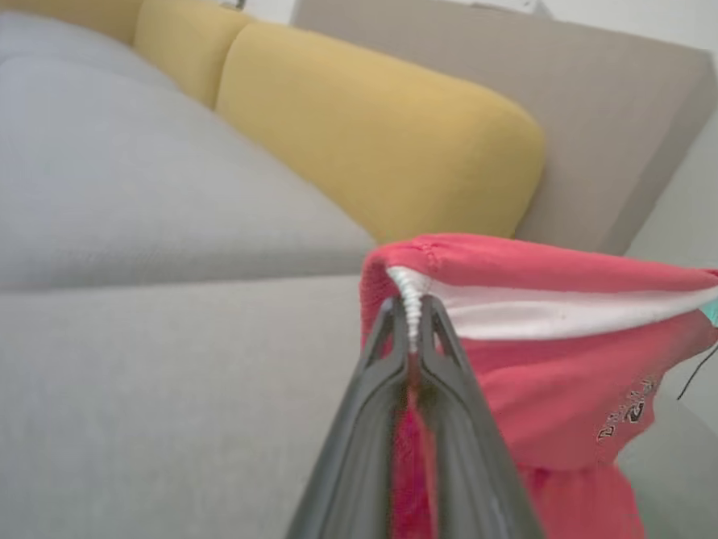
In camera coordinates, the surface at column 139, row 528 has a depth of 8 inches.
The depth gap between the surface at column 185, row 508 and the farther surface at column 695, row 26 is 25 inches.
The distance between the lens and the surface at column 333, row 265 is 27 inches.
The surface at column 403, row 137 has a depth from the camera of 32 inches.
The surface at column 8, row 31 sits 57 inches from the camera.
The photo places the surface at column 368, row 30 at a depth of 53 inches.
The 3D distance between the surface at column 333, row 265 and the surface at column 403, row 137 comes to 13 inches.
